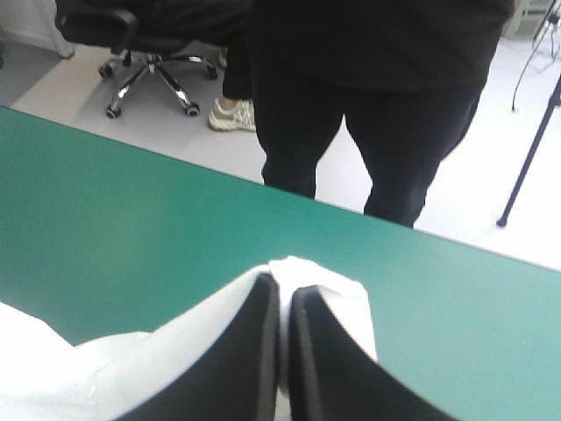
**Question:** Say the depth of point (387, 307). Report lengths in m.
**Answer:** approx. 0.477 m

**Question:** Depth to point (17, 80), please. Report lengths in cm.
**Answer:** approx. 200.8 cm

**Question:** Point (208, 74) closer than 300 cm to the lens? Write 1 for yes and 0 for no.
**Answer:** 1

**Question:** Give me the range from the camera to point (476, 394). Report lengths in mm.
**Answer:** approx. 419 mm

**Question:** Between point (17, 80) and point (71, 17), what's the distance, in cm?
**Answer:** approx. 88.8 cm

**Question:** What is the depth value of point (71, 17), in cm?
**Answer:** approx. 132.7 cm

